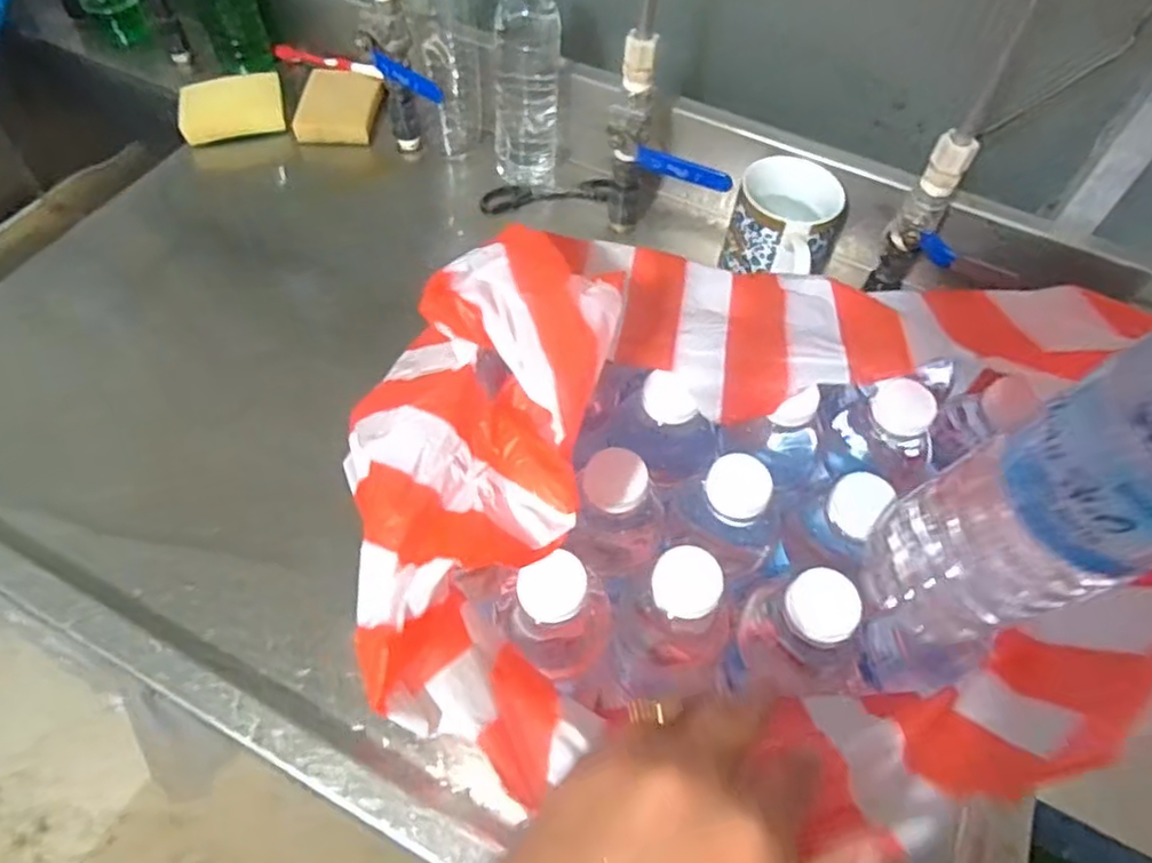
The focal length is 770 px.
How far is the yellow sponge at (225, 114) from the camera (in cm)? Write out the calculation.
Edge pixels: (177, 117), (284, 100)
Real span ≈ 11.4 cm
Span in pixels = √((284 - 177)² + (117 - 100)²) = 108 px
Distance from the camera = focal length · real span / span in pixels = 770 · 11.4 / 108 = 81.3 cm
